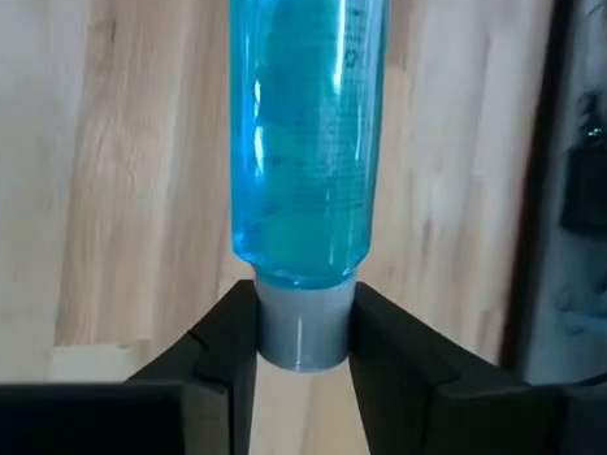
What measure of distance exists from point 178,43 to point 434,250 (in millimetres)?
244

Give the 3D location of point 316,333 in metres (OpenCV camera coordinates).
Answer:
(0.002, 0.022, 0.088)

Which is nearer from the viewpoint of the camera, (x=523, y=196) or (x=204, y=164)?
(x=204, y=164)

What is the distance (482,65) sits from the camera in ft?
1.186

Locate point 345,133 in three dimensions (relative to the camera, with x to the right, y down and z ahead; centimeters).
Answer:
(0.7, -1.7, 7.8)

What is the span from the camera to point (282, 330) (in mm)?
88

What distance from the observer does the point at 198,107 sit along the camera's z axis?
0.204 m

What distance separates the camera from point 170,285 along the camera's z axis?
8.04 inches

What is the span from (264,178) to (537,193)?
0.416 m

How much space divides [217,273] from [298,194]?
5.97 inches

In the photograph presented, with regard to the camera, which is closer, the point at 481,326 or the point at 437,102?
the point at 437,102

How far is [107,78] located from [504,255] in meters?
0.377

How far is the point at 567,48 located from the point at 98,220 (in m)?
0.444

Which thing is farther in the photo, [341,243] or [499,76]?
[499,76]

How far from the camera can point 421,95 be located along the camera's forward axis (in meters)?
0.314

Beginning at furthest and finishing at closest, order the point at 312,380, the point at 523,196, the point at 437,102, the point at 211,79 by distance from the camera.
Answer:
the point at 523,196 > the point at 437,102 > the point at 312,380 > the point at 211,79

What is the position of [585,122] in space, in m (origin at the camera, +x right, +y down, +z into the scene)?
(1.756, -0.657, 2.807)

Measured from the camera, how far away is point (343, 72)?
0.075 metres

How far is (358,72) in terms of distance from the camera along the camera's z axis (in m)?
0.077

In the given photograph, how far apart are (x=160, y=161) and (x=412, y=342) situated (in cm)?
15.7

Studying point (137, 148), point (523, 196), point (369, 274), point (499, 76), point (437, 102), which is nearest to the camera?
point (137, 148)

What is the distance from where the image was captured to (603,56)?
2.862 meters

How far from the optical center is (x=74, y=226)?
0.566 ft
